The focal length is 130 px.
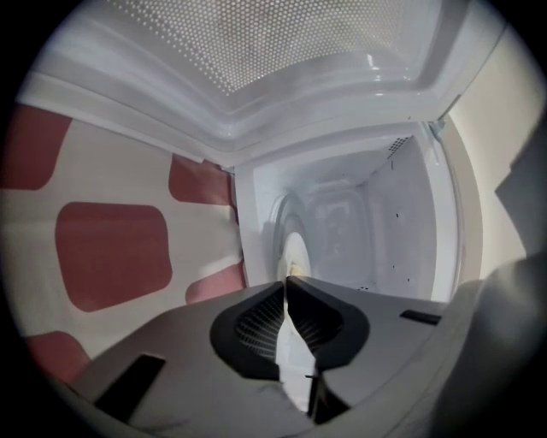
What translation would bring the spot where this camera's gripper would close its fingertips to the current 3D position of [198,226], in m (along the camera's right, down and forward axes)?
(-0.089, -0.046, 0.008)

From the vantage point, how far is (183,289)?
91 mm

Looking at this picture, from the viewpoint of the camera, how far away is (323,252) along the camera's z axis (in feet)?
1.19

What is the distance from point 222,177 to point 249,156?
2.09 inches

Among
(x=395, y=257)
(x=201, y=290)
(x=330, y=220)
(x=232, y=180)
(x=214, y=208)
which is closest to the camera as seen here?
(x=201, y=290)

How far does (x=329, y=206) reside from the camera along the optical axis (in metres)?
0.35

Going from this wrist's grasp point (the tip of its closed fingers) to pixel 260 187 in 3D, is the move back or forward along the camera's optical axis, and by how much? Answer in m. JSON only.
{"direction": "forward", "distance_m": 0.035}

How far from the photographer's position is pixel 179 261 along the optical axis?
0.308 feet

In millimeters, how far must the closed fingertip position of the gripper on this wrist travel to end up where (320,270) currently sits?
299

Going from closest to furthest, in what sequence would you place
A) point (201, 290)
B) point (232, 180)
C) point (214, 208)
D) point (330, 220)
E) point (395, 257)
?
point (201, 290)
point (214, 208)
point (232, 180)
point (395, 257)
point (330, 220)

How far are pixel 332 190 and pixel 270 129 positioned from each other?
0.29 metres

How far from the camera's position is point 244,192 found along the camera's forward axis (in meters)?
0.14

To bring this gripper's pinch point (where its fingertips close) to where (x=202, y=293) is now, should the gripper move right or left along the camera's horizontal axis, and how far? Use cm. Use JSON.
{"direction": "left", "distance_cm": 8.4}

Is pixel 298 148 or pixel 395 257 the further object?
pixel 395 257

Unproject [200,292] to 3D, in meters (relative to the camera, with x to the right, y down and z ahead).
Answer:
(-0.078, 0.073, 0.106)

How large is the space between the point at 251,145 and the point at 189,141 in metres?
0.05

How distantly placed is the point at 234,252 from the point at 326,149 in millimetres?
159

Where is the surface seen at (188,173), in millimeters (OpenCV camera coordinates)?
(-91, -46, 110)

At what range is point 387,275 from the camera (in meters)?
0.23

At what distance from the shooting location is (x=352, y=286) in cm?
31.8

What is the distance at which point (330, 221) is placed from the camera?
35.3 cm

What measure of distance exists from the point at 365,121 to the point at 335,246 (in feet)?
1.07

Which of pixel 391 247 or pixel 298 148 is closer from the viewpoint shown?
pixel 298 148

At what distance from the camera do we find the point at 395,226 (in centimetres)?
19.4

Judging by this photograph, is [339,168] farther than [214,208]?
Yes

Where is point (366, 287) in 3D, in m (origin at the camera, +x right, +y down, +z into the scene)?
(0.242, 0.190, 0.295)
